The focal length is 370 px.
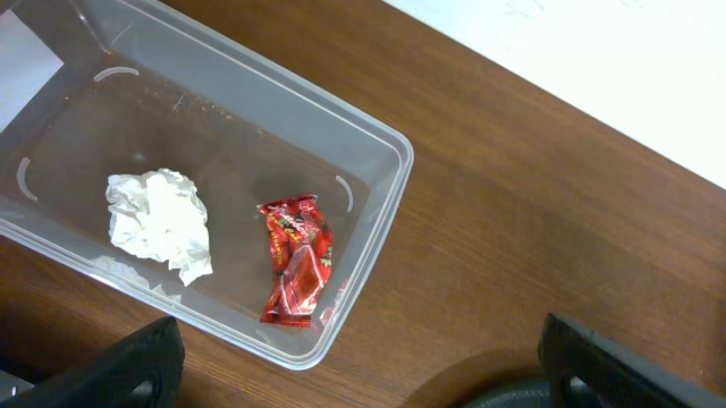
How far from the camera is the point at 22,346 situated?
0.286 metres

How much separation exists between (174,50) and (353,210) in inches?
8.40

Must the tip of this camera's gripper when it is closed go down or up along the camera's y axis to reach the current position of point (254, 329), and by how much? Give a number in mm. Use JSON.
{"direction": "down", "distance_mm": 72}

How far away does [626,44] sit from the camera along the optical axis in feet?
1.211

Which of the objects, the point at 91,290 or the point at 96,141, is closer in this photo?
the point at 91,290

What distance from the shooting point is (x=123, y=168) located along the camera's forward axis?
33.2 cm

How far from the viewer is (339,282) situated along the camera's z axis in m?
0.290

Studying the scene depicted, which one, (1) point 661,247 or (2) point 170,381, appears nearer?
(2) point 170,381

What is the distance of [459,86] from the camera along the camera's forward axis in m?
0.433

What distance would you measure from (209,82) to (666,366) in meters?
0.558

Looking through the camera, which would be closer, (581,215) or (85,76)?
(85,76)

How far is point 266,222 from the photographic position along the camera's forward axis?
1.139ft

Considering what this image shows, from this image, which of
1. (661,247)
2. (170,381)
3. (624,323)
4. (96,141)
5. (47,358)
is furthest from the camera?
(661,247)

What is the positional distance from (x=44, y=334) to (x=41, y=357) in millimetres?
17

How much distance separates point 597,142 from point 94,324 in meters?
0.563

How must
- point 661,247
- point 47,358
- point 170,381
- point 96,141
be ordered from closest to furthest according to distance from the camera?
point 170,381, point 47,358, point 96,141, point 661,247

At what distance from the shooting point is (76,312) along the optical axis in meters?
0.298

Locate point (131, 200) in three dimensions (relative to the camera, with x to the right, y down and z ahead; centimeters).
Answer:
(-19.1, -0.4, 29.8)

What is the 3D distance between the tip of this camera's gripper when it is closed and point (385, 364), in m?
0.268

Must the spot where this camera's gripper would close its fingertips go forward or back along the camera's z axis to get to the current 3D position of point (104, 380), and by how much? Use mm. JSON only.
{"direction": "back", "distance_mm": 28}

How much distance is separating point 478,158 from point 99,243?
1.243 ft

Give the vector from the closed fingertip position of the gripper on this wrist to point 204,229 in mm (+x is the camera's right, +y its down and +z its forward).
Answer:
(-128, -14, 201)

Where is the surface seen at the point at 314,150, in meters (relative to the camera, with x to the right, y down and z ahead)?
(-0.050, -0.055, 0.366)

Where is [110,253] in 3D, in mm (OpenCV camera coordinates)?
(-215, 41, 308)

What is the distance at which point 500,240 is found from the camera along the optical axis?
394 millimetres

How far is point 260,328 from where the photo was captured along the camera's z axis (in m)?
0.318

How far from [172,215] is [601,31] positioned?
17.24 inches
